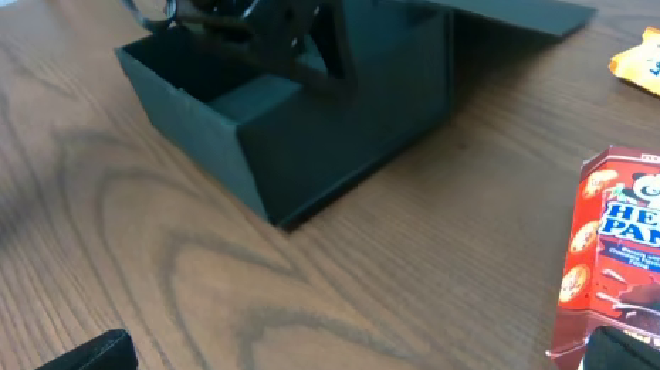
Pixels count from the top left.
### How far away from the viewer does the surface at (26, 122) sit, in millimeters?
482

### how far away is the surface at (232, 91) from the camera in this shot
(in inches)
17.9

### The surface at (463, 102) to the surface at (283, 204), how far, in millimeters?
193

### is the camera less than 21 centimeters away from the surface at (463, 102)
No

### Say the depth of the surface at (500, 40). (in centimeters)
46.7

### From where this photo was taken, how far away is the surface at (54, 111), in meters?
0.491

